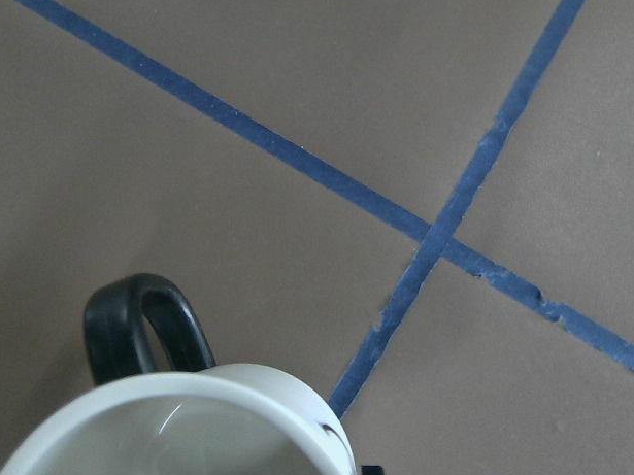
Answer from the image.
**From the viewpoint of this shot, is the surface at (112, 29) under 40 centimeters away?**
yes

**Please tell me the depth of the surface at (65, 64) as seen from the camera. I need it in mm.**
I'd say 227 millimeters.

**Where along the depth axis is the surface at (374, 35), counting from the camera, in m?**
I'd estimate 0.226 meters.

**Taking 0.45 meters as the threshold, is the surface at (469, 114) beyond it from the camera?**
no

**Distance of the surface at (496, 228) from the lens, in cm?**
That's 20.9 centimeters.

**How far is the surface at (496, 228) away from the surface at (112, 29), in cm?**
I'd say 20.2 centimeters.

